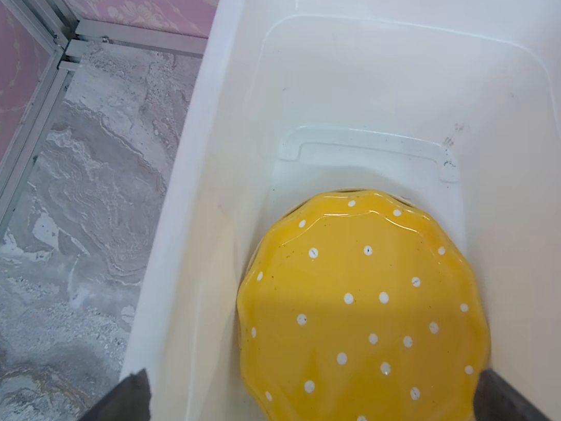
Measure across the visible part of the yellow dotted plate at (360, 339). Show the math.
True size ≈ 16.7 cm
Edges: (240, 347), (488, 328)
Apparent size = √((488 − 240)² + (347 − 328)²) = 249 px
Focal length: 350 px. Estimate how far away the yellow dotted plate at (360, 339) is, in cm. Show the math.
Depth = focal length × true size / apparent size = 350 × 16.7 / 249 = 23.5 cm
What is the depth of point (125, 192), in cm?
33.6
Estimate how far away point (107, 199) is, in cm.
33.4
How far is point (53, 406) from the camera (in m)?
0.278
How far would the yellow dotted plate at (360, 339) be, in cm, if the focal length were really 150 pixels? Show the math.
Depth = focal length × true size / apparent size = 150 × 16.7 / 249 = 10.1 cm
